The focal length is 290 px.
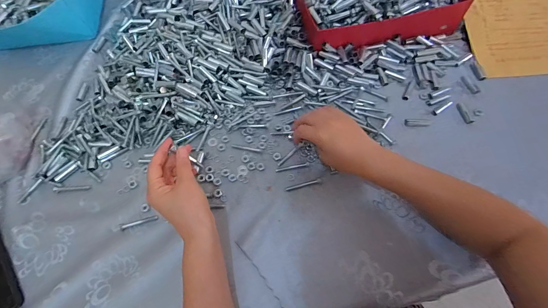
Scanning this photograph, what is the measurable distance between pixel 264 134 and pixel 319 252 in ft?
0.693

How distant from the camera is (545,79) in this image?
1.827ft

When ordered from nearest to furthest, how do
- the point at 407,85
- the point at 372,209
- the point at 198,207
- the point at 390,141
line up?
the point at 198,207 → the point at 372,209 → the point at 390,141 → the point at 407,85

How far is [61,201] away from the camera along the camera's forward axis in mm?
458

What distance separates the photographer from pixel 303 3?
557 mm

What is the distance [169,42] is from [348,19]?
0.337 metres

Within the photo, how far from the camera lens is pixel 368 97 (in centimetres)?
53.5

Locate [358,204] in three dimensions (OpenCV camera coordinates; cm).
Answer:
(13.0, 7.8, 45.5)

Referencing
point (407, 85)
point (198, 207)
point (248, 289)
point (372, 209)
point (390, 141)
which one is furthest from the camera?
point (407, 85)

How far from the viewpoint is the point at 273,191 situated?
462mm

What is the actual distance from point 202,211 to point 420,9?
53.2cm

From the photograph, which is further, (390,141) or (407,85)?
(407,85)

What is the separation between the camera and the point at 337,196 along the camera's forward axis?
45.9 centimetres

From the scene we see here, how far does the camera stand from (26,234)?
0.428 metres

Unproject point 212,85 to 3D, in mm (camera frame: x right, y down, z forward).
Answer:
(-113, -126, 528)

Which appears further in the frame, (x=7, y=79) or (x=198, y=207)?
(x=7, y=79)

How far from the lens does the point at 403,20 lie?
59.4 cm

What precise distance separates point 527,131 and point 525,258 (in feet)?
0.888

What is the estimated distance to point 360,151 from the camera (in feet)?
1.298

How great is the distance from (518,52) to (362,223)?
48.7 cm

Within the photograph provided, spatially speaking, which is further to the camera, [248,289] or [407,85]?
[407,85]

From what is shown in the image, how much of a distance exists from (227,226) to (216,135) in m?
0.159

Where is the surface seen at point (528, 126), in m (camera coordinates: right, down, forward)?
(0.441, -0.047, 0.523)
